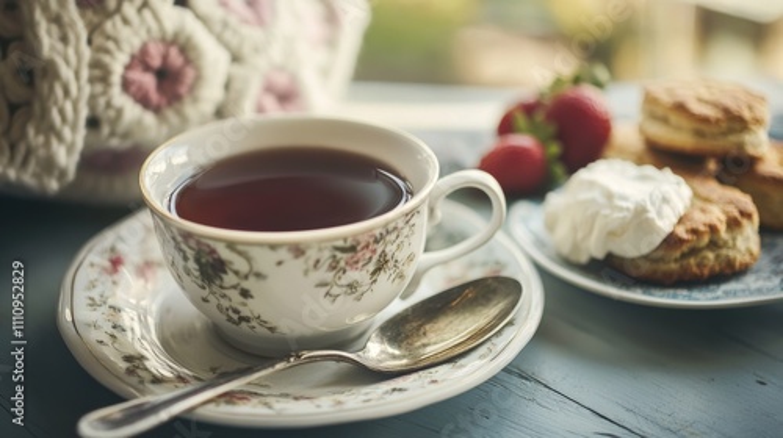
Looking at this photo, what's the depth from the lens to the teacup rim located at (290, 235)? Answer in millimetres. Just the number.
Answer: 381
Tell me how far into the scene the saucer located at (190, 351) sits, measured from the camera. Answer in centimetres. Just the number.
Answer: 41.4
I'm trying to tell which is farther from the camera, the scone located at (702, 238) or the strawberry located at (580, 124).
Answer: strawberry
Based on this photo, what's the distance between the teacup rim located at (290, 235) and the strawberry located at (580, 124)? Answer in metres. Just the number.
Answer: 0.211
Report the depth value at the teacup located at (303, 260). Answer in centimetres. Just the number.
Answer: 38.4
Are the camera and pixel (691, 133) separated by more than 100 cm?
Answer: No
